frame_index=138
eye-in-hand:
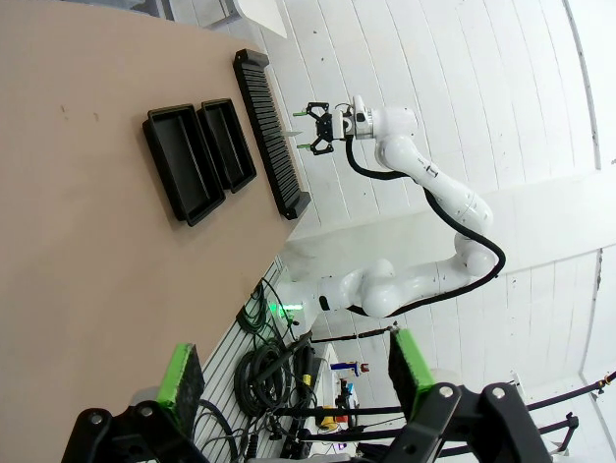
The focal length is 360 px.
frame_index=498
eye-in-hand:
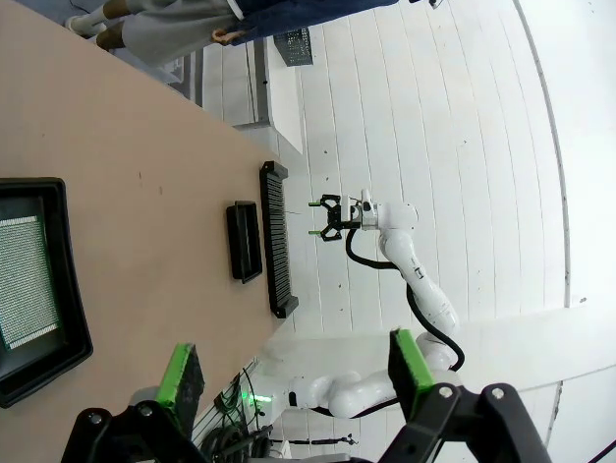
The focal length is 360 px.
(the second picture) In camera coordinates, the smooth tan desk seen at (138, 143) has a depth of 48cm.
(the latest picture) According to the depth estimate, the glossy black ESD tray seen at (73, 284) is 31cm from the camera.
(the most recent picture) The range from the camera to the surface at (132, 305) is 44cm.
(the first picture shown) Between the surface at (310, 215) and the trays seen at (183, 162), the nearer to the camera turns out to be the trays seen at (183, 162).
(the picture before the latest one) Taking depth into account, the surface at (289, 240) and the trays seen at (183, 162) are 177cm apart.
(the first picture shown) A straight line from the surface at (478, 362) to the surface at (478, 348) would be 15cm long.
